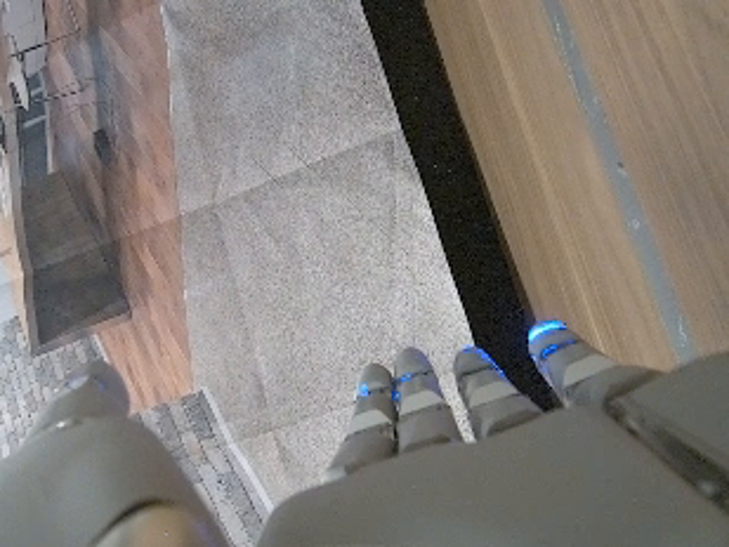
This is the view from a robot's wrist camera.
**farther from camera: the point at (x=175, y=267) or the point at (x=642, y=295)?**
I think the point at (x=175, y=267).

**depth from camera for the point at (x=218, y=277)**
Roughly 50.4 centimeters from the viewpoint.

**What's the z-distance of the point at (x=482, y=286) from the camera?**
I'd say 50.7 centimeters.

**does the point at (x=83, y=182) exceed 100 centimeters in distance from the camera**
No.

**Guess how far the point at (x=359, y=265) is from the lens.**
Maybe 49.3 centimeters.

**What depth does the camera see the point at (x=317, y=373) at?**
The point at (x=317, y=373) sits about 47.6 centimeters away.

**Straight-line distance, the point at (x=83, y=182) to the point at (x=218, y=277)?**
18.8 centimeters or so.

